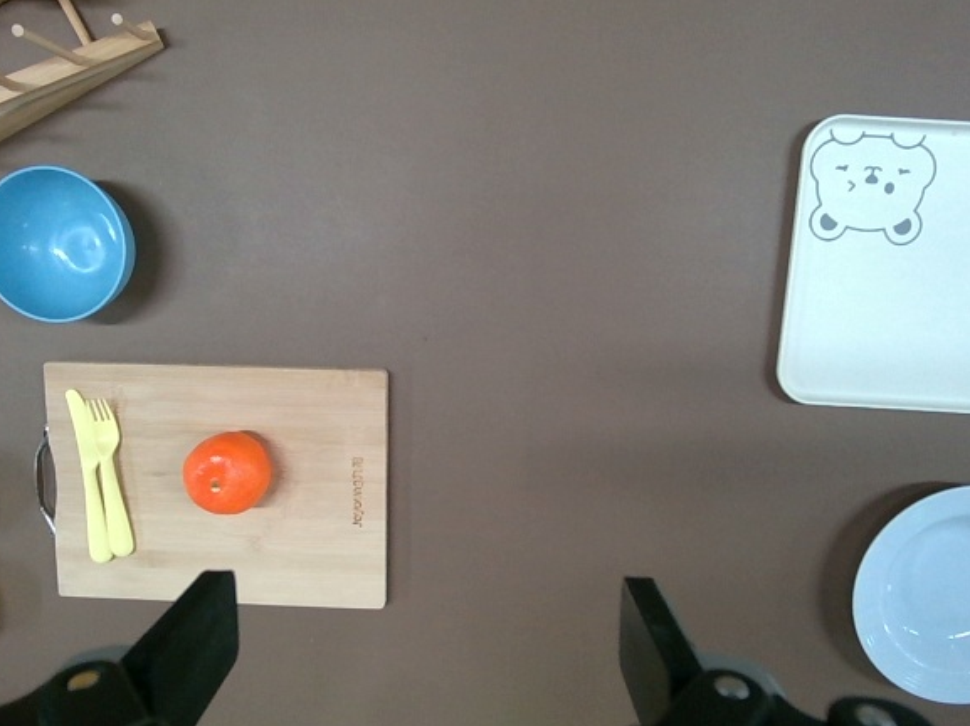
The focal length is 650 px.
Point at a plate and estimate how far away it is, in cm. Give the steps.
Position in the image: (930, 573)
Edge pixels: (927, 498), (927, 698)
Apparent size = 698 − 498 = 200 px
Actual size ≈ 20.2 cm
Distance = focal length × actual size / apparent size = 650 × 20.2 / 200 = 65.7 cm
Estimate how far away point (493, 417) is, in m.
0.635
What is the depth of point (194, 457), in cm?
58.2
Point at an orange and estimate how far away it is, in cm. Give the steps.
Position in the image: (227, 469)
Edge pixels: (188, 493), (266, 454)
Apparent size = √((266 − 188)² + (493 − 454)²) = 87 px
Actual size ≈ 7.4 cm
Distance = focal length × actual size / apparent size = 650 × 7.4 / 87 = 55.3 cm
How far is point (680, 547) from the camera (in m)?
0.647
